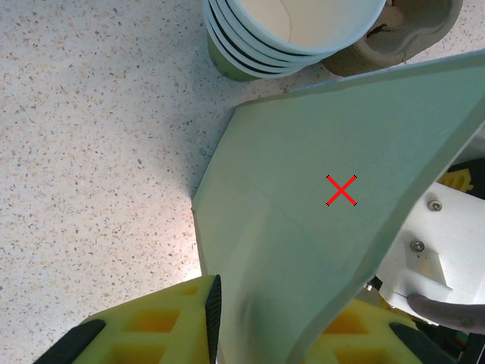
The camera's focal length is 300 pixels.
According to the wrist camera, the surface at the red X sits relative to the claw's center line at 0.035m up.
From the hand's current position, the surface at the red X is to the right.
